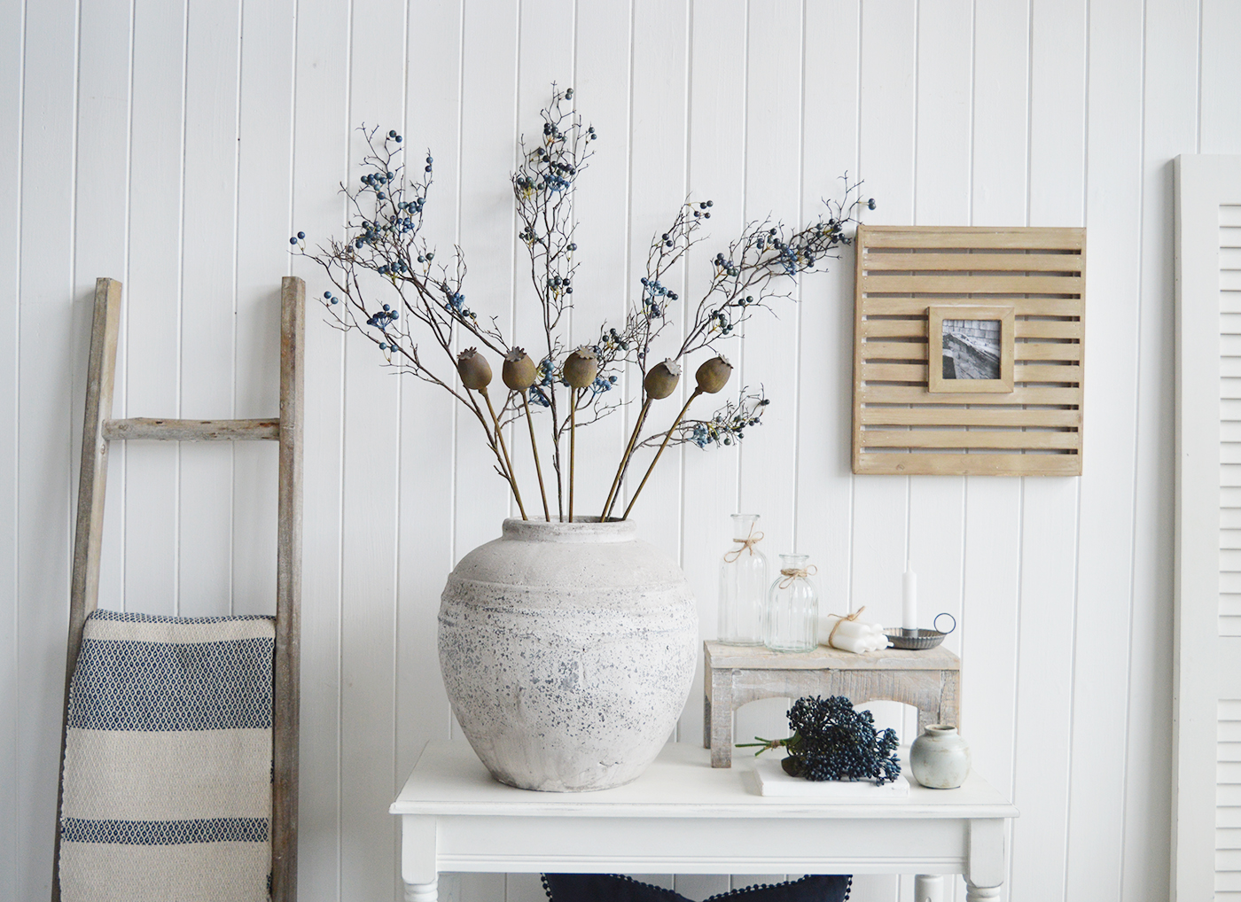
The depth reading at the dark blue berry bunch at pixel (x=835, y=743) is 5.5 feet.
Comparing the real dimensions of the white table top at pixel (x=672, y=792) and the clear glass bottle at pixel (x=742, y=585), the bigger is the white table top.
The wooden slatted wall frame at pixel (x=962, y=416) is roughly 1.2 feet across.
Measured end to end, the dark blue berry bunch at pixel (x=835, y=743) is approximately 0.7 feet.
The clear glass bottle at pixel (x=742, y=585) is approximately 0.2 feet in width.
